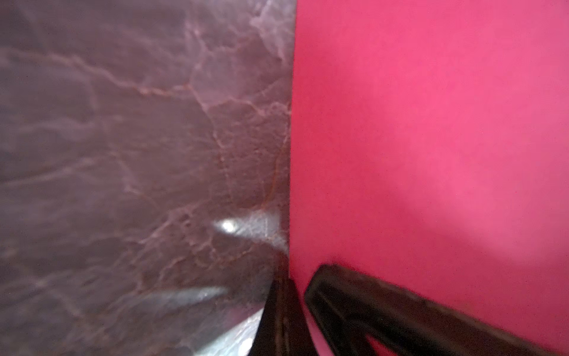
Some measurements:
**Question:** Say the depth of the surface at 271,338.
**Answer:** about 6.3 cm

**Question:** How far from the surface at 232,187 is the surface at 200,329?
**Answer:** about 5.4 cm

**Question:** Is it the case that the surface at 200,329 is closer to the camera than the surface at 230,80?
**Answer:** nope

